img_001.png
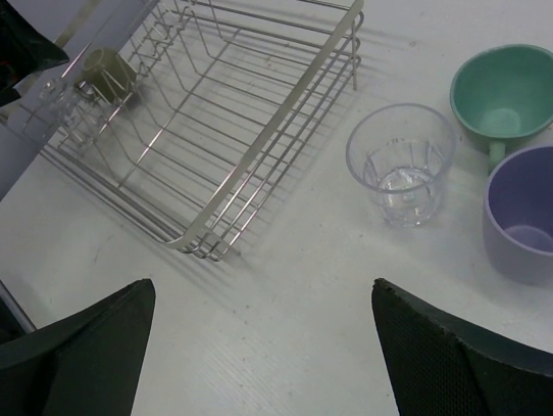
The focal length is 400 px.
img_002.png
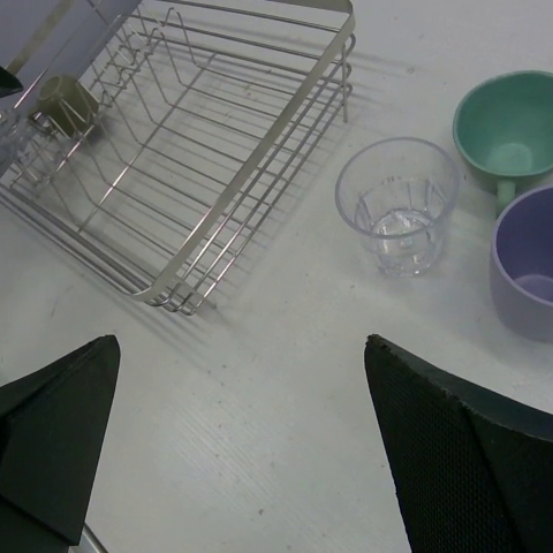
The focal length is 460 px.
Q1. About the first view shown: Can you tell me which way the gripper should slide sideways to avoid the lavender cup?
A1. left

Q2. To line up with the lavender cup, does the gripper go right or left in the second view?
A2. right

